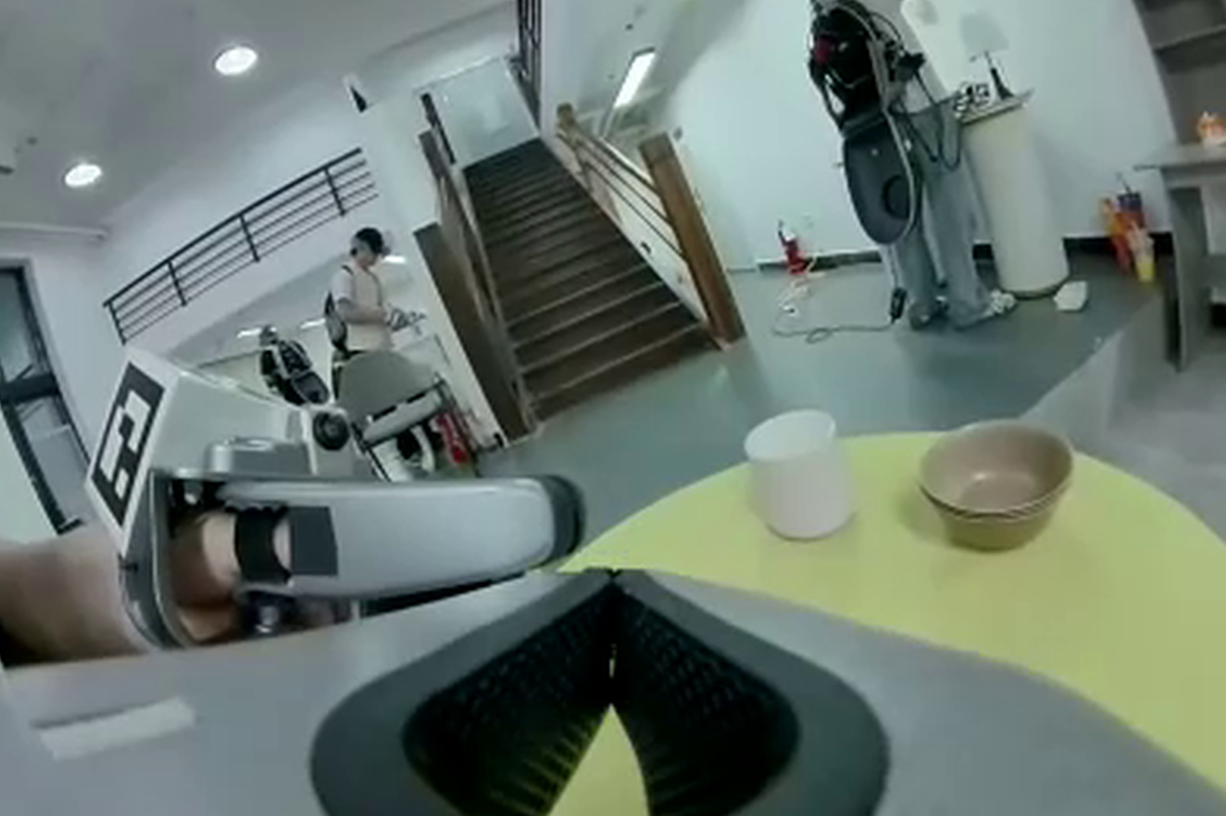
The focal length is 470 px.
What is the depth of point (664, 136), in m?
2.545
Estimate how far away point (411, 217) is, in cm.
240.2
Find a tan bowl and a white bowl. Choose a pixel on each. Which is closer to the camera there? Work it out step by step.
Tan bowl: pixel (996, 479), depth ≈ 32.2 cm
White bowl: pixel (799, 473), depth ≈ 36.7 cm
Compare the depths: 32.2 < 36.7
Answer: tan bowl
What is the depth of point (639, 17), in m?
3.415
